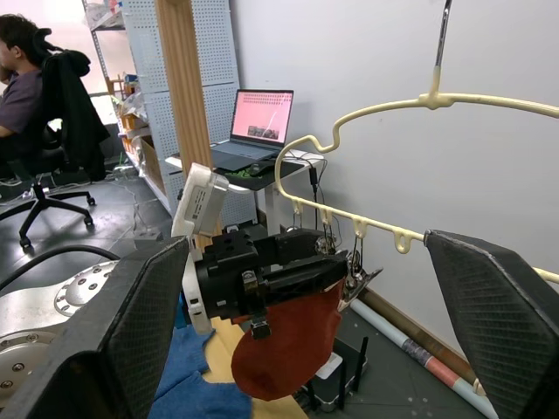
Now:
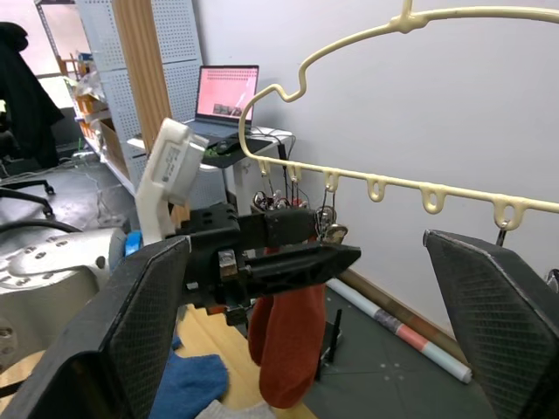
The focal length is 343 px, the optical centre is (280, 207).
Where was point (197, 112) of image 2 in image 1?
[232, 132]
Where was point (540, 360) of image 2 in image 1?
on the gripper
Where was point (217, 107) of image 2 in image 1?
[251, 129]
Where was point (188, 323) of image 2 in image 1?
[215, 347]
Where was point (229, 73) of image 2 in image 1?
[264, 97]
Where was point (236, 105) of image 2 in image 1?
[270, 127]
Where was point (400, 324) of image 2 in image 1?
[430, 356]
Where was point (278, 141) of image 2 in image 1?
[309, 165]
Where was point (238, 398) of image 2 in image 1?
out of view
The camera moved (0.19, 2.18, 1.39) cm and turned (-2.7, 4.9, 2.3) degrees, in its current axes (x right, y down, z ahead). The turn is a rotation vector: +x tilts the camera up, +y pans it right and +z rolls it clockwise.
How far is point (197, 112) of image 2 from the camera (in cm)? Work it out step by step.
In image 1: (232, 132)
Lens distortion: small
With the camera's turn undone = (232, 132) rotated by (2.7, -4.9, -2.3) degrees = (198, 116)
Parallax in y = 116 - 112 = 4 px, too small to triangulate
Estimated depth: about 144.8 cm
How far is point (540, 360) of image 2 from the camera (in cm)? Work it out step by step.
In image 1: it moves with the camera, so can't triangulate
Estimated depth: about 6.0 cm
